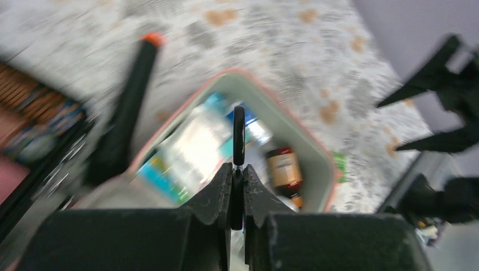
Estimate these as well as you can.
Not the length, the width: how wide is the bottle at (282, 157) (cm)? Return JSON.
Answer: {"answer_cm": 4.9}
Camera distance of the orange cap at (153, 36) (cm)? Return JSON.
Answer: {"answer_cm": 38.0}
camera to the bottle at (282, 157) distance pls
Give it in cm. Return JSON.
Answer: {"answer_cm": 39.7}
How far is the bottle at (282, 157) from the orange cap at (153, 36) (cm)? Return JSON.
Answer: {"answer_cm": 28.1}
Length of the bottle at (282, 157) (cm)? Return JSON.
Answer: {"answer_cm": 8.9}
